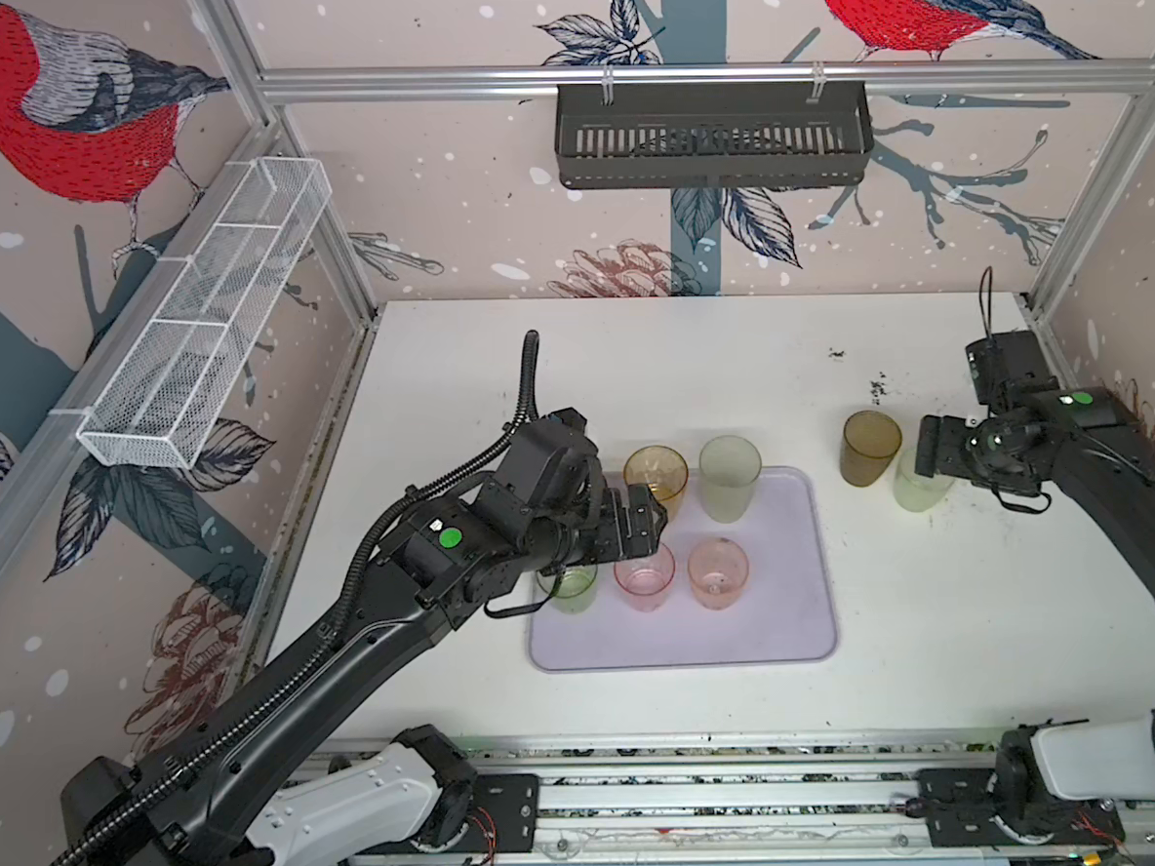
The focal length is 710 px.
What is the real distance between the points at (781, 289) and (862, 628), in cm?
59.8
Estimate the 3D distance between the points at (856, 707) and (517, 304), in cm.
81.7
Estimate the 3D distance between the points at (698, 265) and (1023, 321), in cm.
56.0
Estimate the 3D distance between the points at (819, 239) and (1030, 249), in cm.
35.6
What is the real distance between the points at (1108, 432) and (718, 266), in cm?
74.2
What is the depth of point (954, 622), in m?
0.877
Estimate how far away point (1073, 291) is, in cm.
118.5
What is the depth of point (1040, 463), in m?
0.590
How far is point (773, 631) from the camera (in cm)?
86.7
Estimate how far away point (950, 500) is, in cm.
98.3
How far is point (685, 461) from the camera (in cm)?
91.8
